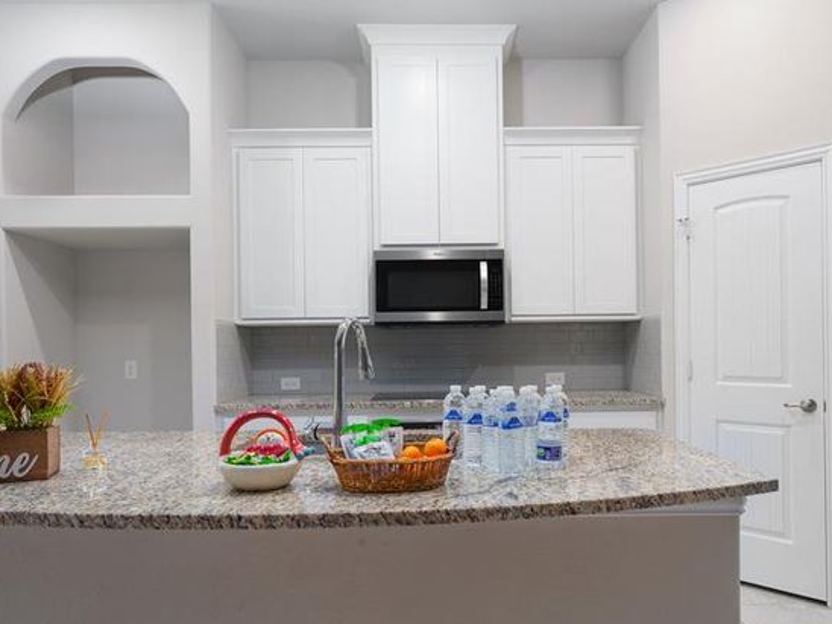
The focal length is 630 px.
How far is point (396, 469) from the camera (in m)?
1.363
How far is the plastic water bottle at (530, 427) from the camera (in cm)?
154.8
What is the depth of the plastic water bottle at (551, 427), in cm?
150.0
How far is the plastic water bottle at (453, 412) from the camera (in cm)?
177.2
